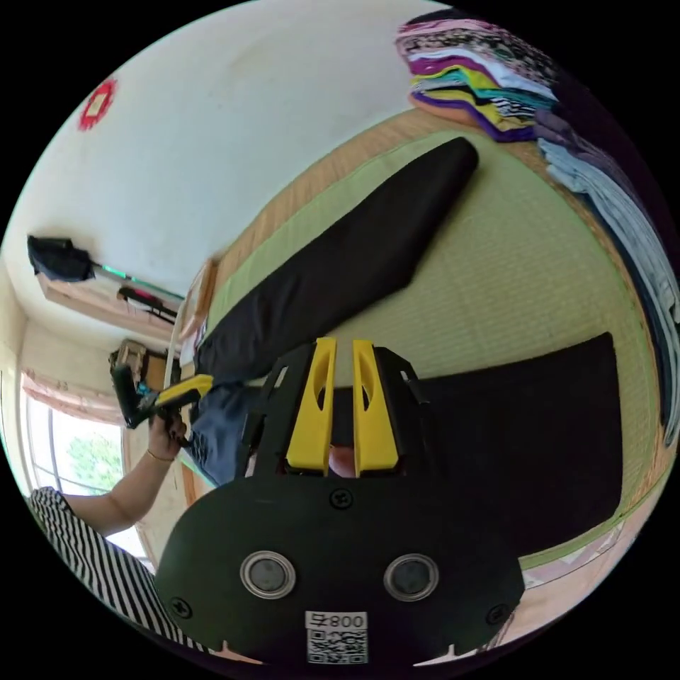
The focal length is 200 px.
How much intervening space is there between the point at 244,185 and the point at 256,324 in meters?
0.673

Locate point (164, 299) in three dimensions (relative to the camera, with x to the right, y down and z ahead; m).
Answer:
(-1.321, -0.350, 1.109)

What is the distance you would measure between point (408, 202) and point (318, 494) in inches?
14.88

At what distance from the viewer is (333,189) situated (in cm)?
44.1

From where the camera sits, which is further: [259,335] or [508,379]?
[259,335]

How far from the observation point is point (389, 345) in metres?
0.251

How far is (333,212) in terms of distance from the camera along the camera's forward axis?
40.8cm

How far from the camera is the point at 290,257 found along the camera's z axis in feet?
1.513

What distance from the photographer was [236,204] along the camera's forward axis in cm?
69.1

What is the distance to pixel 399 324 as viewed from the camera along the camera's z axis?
25.0cm

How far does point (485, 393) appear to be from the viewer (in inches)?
6.42

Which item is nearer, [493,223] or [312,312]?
[493,223]

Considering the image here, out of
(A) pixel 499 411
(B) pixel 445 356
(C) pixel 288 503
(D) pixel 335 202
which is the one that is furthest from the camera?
(D) pixel 335 202

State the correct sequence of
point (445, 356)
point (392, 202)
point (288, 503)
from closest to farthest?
1. point (288, 503)
2. point (445, 356)
3. point (392, 202)

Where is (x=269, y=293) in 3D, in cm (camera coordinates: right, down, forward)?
(-18.0, -13.3, 47.3)

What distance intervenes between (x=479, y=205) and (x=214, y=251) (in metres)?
1.202

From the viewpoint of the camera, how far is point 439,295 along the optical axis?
22.5 cm

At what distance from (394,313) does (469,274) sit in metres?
0.110

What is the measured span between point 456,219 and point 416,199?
0.079 meters

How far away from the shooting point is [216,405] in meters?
0.485

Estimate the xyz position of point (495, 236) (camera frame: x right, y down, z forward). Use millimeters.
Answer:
(203, -142, 187)

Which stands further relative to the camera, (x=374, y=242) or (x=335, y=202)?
(x=335, y=202)

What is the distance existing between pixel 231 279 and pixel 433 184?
30.07 inches
